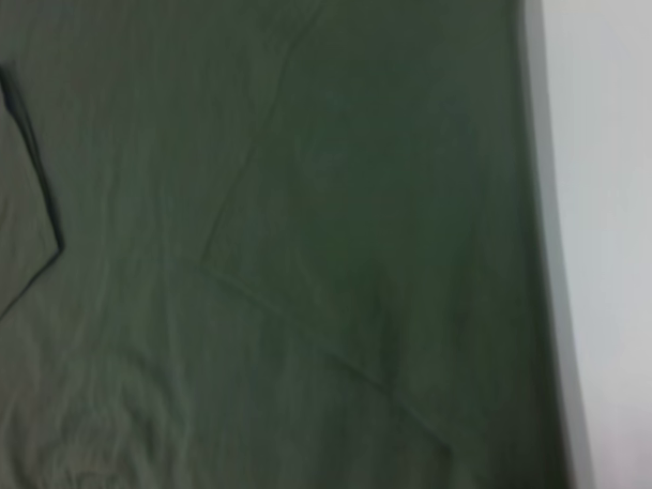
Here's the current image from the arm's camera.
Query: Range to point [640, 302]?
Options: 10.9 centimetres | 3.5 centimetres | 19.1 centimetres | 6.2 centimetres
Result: 19.1 centimetres
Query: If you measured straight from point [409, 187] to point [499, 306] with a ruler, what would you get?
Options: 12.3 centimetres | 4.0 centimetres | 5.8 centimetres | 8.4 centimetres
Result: 5.8 centimetres
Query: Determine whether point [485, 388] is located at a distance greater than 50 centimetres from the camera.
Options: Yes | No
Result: No
